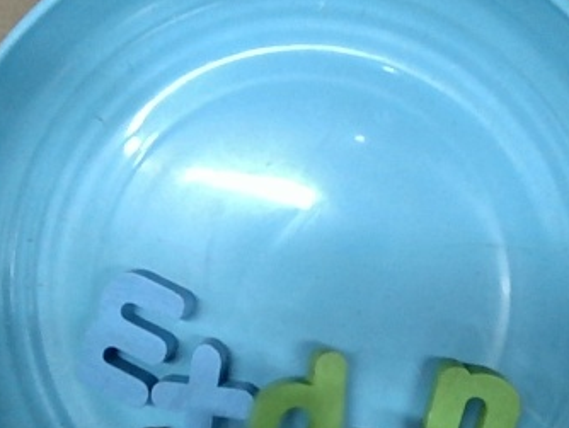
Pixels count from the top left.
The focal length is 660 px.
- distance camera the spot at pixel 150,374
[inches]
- About 7.5 inches
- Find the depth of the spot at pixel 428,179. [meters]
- About 0.181 meters
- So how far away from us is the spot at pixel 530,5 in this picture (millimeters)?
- About 160 millimeters
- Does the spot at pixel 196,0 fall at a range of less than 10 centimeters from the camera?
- No
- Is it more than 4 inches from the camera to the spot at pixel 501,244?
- Yes
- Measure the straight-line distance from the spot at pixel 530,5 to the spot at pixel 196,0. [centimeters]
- About 8.6 centimeters
